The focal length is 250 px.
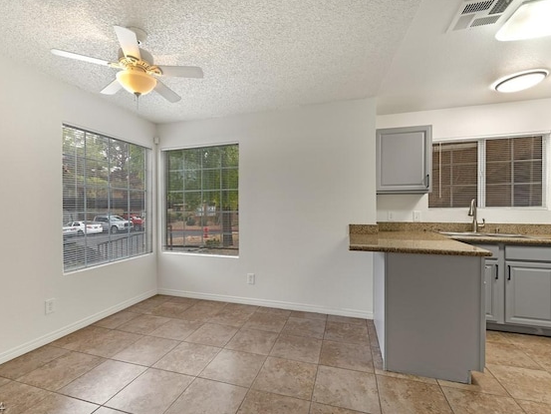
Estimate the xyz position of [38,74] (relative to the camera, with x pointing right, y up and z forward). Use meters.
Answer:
(-2.18, 1.22, 2.25)

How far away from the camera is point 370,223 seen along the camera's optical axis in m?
3.00

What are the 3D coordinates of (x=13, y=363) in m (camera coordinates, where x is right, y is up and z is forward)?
(-2.12, -1.26, 1.98)

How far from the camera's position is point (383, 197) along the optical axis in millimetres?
3423

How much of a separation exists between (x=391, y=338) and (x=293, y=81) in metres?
2.43

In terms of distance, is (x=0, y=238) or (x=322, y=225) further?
(x=322, y=225)

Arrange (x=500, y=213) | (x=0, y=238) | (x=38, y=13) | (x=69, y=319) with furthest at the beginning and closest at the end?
(x=500, y=213) → (x=69, y=319) → (x=0, y=238) → (x=38, y=13)

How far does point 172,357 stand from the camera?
83.3 inches

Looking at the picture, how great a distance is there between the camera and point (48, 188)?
7.62 feet

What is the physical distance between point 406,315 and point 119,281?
10.3 ft

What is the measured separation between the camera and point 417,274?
6.30ft

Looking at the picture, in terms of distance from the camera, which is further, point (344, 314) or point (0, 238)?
point (344, 314)

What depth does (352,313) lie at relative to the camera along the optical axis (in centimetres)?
301

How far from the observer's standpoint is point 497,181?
321cm

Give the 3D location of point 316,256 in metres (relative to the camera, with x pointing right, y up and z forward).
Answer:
(0.49, -0.61, 3.12)

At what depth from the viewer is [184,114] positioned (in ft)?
10.9

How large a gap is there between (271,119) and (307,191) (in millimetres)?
1041

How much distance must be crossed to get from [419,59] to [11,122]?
3.52m

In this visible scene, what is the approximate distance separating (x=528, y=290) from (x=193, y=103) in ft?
13.2

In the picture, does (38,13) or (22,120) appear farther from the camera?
(22,120)

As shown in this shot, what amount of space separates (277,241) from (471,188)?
8.30 ft

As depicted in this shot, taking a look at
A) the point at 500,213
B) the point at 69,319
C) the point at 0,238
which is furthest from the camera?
the point at 500,213

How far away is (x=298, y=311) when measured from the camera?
123 inches
